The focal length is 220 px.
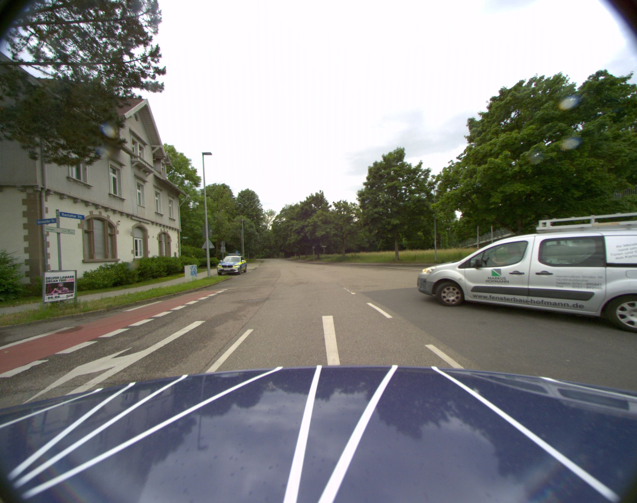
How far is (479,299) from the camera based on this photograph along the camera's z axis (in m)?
5.03

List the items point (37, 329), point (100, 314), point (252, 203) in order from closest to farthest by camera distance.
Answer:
point (37, 329)
point (100, 314)
point (252, 203)

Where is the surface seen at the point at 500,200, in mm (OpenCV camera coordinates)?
(11867, -3545, 14694)

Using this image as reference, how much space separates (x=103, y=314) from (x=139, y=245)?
45.7ft

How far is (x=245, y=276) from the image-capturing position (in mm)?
18100

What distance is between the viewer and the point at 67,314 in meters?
6.67

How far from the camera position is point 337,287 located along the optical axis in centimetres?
1036

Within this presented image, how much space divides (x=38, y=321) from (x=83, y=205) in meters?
9.38

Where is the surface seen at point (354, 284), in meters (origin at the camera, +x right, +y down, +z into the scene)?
(1.68, 1.48, 10.77)

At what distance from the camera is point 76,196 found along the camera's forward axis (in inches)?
461

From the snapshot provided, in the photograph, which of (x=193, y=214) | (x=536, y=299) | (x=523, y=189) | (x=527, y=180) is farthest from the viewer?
(x=193, y=214)

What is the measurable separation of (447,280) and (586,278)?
7.30ft

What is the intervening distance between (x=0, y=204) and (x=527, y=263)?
1856 cm

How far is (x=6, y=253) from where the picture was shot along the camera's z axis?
948 centimetres

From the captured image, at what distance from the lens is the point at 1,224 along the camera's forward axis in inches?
372

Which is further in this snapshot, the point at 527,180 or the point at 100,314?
the point at 527,180

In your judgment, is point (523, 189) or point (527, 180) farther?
point (527, 180)

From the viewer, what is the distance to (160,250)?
2127cm

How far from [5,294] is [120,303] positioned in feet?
12.9

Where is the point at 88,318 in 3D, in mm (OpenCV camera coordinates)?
(-6955, 1939, 6719)

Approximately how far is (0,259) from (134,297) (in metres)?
5.41

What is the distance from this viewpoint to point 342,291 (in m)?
9.21

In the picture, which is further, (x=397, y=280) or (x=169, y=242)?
(x=169, y=242)
